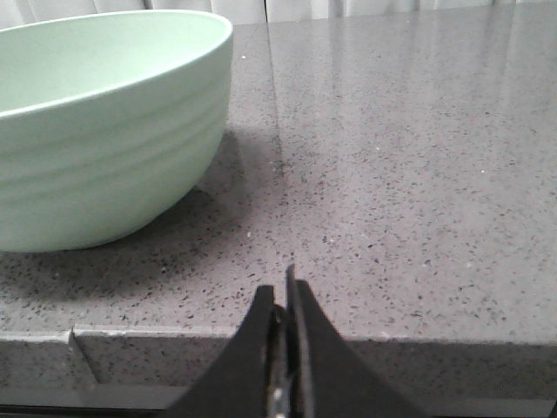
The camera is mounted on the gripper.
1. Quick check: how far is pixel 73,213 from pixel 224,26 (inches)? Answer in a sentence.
The real-world distance between pixel 73,213 and pixel 224,26 is approximately 5.2 inches.
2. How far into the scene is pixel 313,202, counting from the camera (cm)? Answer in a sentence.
Along the camera's viewing axis, pixel 313,202 is 25.9 centimetres out.
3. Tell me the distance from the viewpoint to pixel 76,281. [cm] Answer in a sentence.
The distance from the camera to pixel 76,281 is 21.9 centimetres.
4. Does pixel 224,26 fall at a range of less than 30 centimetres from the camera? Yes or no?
Yes.
